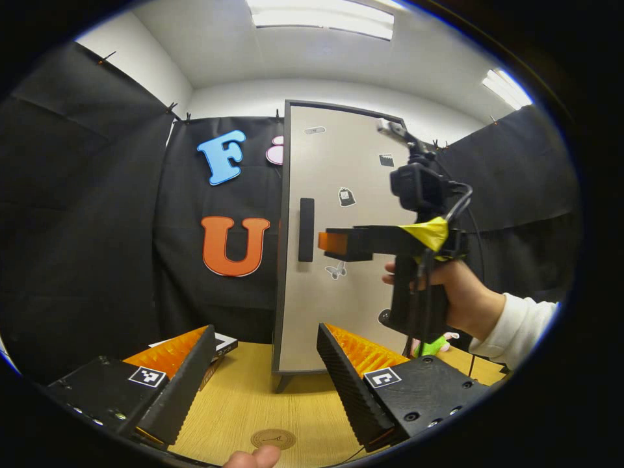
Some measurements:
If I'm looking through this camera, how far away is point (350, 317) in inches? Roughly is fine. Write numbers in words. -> seventeen inches
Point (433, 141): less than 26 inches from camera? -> no
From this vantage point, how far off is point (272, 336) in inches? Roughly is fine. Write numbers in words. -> thirty-one inches
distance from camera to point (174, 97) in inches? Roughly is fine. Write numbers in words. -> forty-four inches
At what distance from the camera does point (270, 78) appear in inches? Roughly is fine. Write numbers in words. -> fifty-six inches
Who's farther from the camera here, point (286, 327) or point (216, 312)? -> point (216, 312)
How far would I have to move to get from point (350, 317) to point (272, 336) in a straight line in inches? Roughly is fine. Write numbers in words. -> twenty-one inches
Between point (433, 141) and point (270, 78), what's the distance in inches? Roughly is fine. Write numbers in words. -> sixty-one inches
